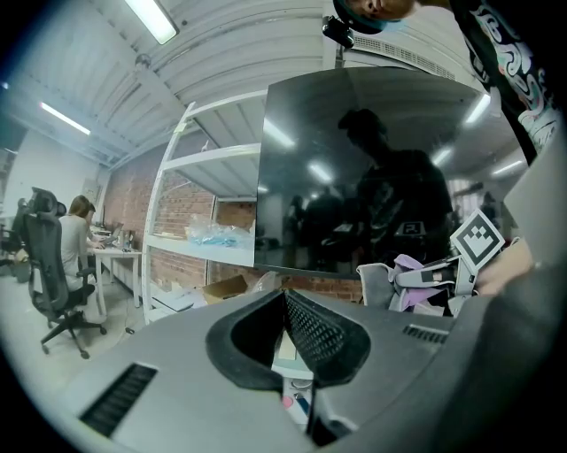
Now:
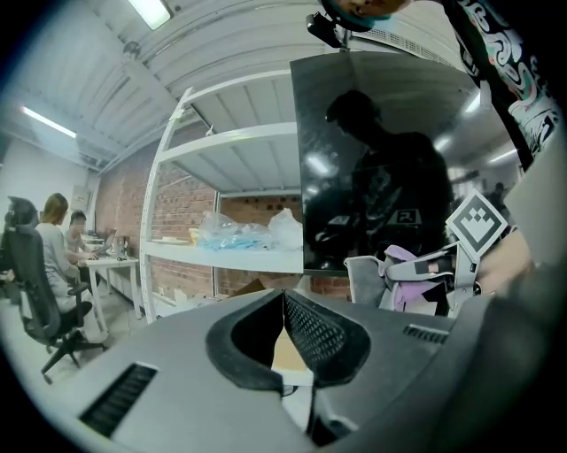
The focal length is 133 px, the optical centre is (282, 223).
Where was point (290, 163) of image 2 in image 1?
hidden
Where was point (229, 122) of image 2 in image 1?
[226, 133]
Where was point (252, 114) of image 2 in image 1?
[246, 128]
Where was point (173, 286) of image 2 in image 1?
[171, 278]
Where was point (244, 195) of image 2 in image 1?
[240, 200]
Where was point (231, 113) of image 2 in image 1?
[228, 126]
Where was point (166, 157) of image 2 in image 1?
[170, 166]
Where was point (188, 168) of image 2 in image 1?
[189, 176]
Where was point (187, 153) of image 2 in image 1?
[187, 164]
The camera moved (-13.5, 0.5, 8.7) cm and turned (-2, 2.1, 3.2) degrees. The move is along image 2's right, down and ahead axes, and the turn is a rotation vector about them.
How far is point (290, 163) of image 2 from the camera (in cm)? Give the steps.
Match in image 1: hidden, so can't triangulate
Estimated depth ≈ 65.5 cm
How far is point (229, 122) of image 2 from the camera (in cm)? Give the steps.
Match in image 1: (226, 133)
Lens distortion: too large to triangulate
Estimated depth ≈ 79.7 cm
